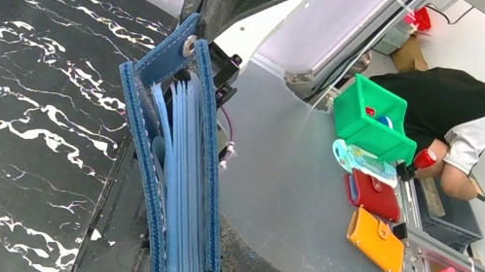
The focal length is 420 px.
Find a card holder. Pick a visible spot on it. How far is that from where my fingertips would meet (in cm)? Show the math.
Where the fingertips would meet: pixel (185, 209), depth ~ 14.9 cm
Card holder: pixel (172, 128), depth ~ 10.2 cm
Forward = object depth - fingertip depth = 10.2 - 14.9 = -4.7 cm
Right of the fingertips ~ -0.2 cm
Down from the fingertips ~ -2.5 cm
Straight-line distance = sqrt(forward**2 + right**2 + down**2) = sqrt((-4.7)**2 + (-0.2)**2 + (-2.5)**2) = 5.3 cm
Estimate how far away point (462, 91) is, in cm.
163.0
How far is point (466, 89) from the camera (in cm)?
162.8
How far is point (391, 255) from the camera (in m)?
0.709
